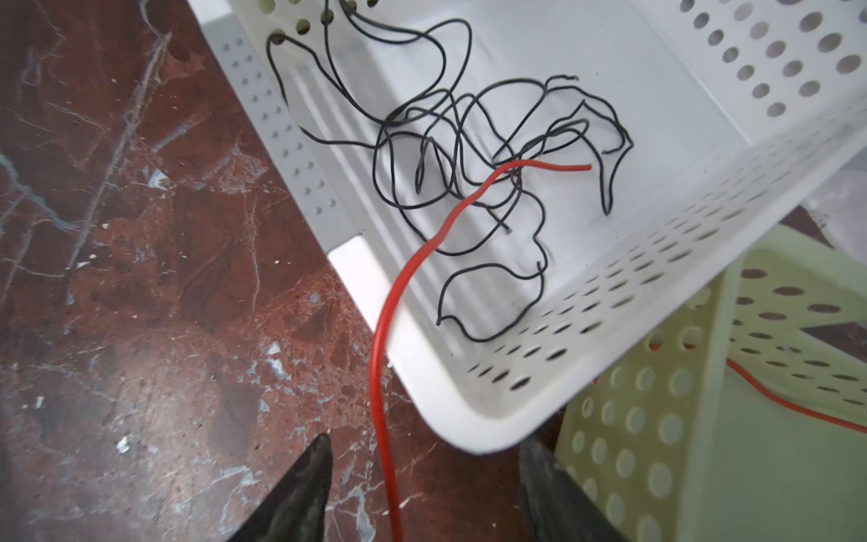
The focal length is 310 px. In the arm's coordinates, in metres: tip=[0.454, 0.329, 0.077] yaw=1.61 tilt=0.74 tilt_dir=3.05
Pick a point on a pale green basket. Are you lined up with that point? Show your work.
Pale green basket: pixel (693, 460)
Going straight down, the gripper lands at: (404, 414)
Error right in the image ≈ 0.075 m
Error up in the image ≈ -0.002 m
Image right, in the arm's axes = (cos(yaw), sin(yaw)) = (cos(1.61), sin(1.61)) = (-0.039, 0.999)
Image up, in the arm's axes = (-sin(yaw), cos(yaw)) = (-0.999, -0.039)
Move = error right * image right + error up * image up = 0.075 * (-0.039, 0.999) + (-0.002) * (-0.999, -0.039) = (-0.001, 0.075) m
Goal = tip + move = (0.454, 0.329) + (-0.001, 0.075) = (0.453, 0.404) m
Length of the move = sqrt((-0.001)^2 + 0.075^2) = 0.075 m
Lined up (within 0.02 m)? 0.075 >= 0.02, so no
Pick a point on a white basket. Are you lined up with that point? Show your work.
White basket: pixel (696, 164)
Going straight down, the gripper lands at: (404, 414)
Error right in the image ≈ 0.192 m
Error up in the image ≈ 0.140 m
Image right, in the arm's axes = (cos(yaw), sin(yaw)) = (cos(1.61), sin(1.61)) = (-0.039, 0.999)
Image up, in the arm's axes = (-sin(yaw), cos(yaw)) = (-0.999, -0.039)
Move = error right * image right + error up * image up = 0.192 * (-0.039, 0.999) + 0.140 * (-0.999, -0.039) = (-0.147, 0.186) m
Goal = tip + move = (0.454, 0.329) + (-0.147, 0.186) = (0.307, 0.515) m
Length of the move = sqrt((-0.147)^2 + 0.186^2) = 0.237 m
Lined up (within 0.02 m)? 0.237 >= 0.02, so no
